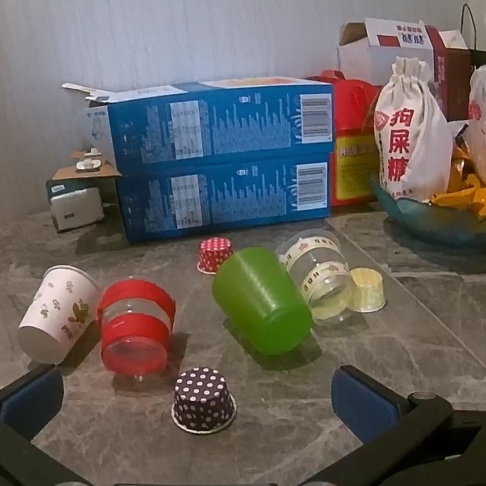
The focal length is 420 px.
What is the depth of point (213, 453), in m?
0.281
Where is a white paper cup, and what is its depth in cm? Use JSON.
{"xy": [57, 309], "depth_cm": 37.5}
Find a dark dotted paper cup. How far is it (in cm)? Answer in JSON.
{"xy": [204, 401], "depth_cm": 29.2}
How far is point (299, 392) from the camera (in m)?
0.325
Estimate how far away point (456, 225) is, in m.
0.441
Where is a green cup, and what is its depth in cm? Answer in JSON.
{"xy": [263, 306], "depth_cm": 34.8}
